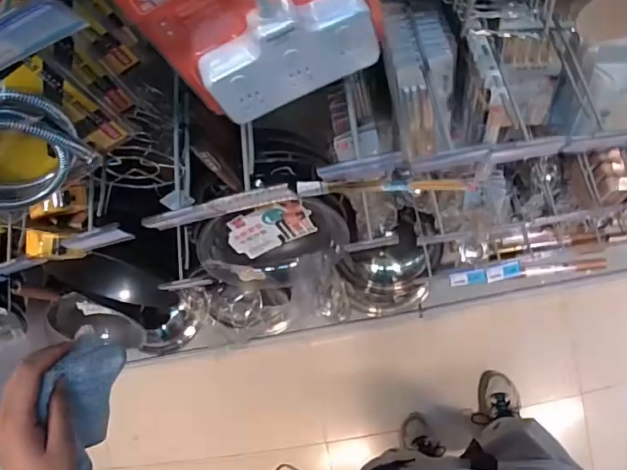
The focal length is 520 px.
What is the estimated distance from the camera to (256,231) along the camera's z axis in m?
0.992

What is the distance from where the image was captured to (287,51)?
0.361m

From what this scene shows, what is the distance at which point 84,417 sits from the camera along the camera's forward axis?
40.8 centimetres

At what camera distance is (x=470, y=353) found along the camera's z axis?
1514mm

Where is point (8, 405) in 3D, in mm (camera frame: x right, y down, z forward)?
(-240, 117, 335)

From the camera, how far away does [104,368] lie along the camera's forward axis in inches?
16.64

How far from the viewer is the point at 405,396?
1559 millimetres

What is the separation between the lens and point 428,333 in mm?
1561

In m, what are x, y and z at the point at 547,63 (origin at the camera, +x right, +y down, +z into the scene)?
(0.321, -0.258, 0.664)

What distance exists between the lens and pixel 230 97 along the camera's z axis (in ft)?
1.278

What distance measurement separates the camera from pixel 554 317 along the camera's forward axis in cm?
148.7
